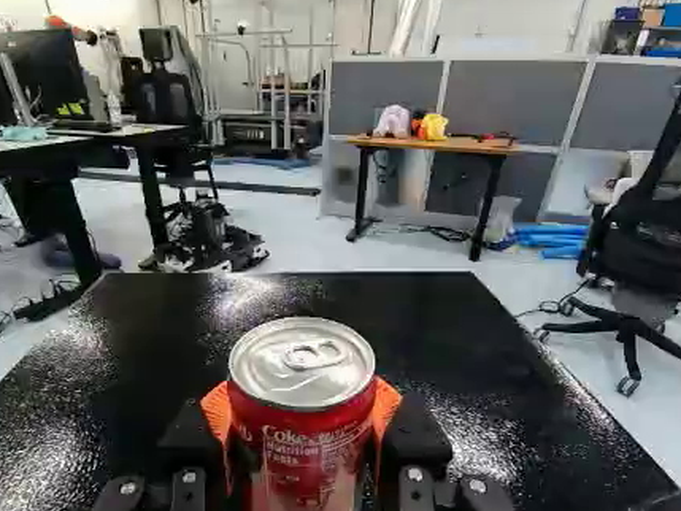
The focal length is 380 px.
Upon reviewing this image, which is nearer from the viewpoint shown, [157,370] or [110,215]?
[157,370]

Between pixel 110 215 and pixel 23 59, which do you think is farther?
pixel 110 215

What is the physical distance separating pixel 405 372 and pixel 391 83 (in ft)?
9.80

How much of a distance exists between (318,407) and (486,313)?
340 mm

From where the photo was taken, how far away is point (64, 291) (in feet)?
6.00

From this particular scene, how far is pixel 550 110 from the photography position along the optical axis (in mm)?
2868

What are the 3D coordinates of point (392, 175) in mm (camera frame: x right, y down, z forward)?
(397, -608, 3203)

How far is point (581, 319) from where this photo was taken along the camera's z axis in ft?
6.70

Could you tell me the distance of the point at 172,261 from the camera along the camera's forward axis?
2193 mm

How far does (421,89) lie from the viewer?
116.34 inches

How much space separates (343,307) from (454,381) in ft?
0.47

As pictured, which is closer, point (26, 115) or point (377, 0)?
point (26, 115)

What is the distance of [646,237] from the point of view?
1569 mm

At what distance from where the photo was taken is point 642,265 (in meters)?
1.58

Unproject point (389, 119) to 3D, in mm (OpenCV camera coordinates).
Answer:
(300, -846, 2660)

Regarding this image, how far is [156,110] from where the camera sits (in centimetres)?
246.1

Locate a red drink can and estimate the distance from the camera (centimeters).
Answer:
(299, 472), 12.5 centimeters
